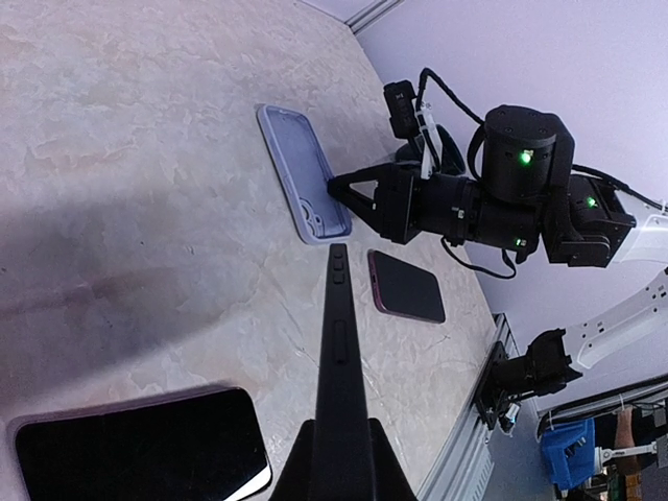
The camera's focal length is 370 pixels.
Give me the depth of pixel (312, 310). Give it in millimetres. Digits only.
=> 306
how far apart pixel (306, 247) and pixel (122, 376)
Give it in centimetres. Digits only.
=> 19.6
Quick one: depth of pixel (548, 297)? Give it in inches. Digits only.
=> 26.7
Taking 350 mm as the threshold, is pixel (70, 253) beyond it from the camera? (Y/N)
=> N
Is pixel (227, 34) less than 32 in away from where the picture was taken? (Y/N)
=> Y
